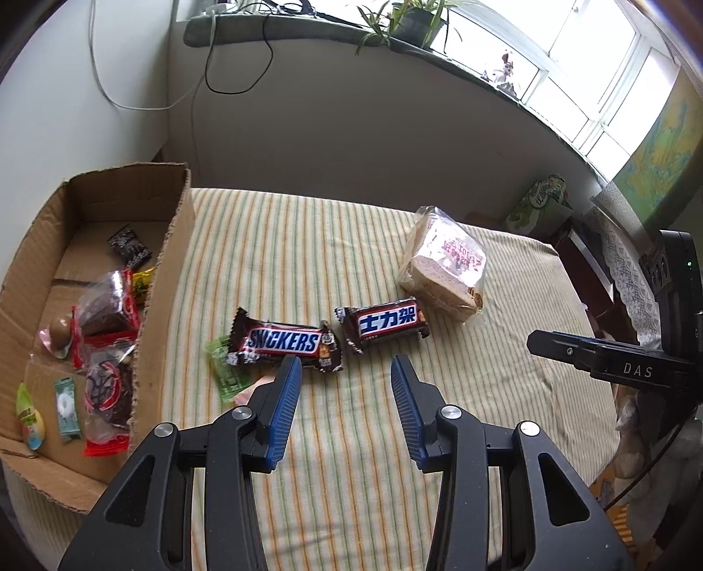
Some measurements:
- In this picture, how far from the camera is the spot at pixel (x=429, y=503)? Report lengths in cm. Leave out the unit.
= 15.0
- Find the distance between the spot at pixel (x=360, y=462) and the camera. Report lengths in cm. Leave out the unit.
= 16.0
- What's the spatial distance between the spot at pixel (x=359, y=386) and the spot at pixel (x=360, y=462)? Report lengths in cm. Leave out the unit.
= 5.8
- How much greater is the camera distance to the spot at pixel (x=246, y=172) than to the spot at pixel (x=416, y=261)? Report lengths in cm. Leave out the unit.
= 39.2
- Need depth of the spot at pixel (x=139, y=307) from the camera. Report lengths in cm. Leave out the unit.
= 16.9
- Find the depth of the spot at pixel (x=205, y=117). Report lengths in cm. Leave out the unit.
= 46.4
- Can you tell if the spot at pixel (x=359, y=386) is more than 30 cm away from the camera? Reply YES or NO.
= NO
